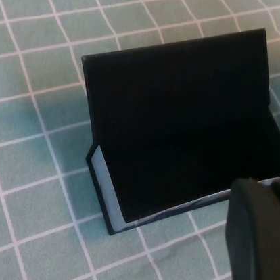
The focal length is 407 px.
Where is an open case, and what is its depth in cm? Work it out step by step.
Pixel: (184, 118)
Opposite edges: (91, 147), (269, 103)
Span in pixels = √((269 − 91)² + (147 − 103)²) = 183 px
True span ≈ 15.6 cm
Distance = focal length × true span / span in pixels = 407 × 15.6 / 183 = 34.7 cm
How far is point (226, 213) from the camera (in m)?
0.350
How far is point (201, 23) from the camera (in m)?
0.439
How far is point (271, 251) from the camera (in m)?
0.074
